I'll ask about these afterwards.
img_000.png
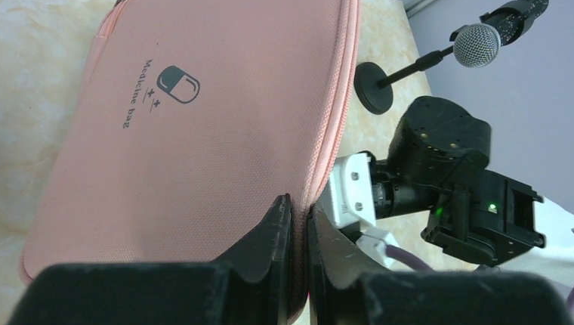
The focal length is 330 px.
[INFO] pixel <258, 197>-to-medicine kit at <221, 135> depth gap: 0.023 m.
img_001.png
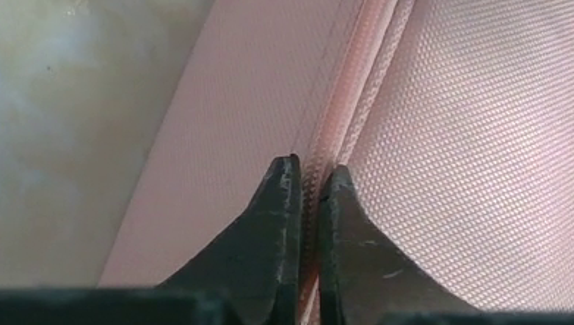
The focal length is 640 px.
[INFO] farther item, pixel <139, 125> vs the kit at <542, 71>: Pixel <139, 125>.
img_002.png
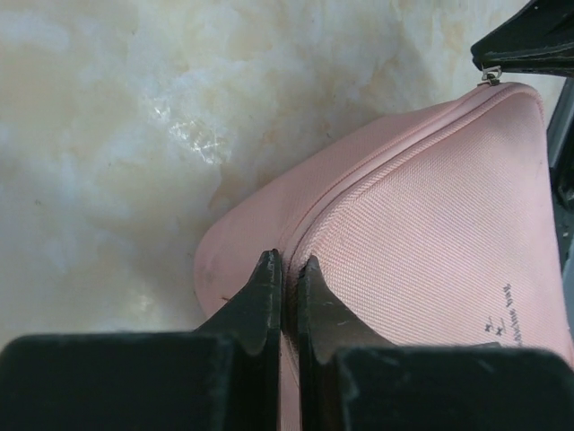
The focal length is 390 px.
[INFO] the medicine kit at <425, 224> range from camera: 0.175 m.
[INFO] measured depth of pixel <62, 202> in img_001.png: 0.199 m.
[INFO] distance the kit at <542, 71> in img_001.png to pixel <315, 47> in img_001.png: 0.071 m.
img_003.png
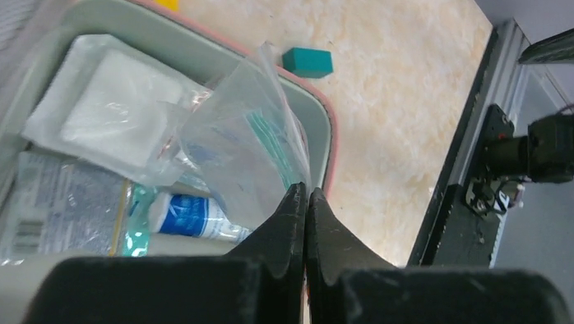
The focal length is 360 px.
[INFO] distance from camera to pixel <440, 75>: 0.533 m.
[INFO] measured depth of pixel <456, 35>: 0.566 m.
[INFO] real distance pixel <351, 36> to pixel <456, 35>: 0.236 m.
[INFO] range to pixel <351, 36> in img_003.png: 0.448 m.
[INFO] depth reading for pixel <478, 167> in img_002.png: 0.195 m.
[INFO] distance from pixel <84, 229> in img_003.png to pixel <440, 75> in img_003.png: 0.503 m.
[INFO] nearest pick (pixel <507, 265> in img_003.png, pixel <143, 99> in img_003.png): Pixel <143, 99> in img_003.png.
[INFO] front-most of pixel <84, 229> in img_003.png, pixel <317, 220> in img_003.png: Pixel <317, 220> in img_003.png.
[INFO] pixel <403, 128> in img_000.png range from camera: 0.251 m.
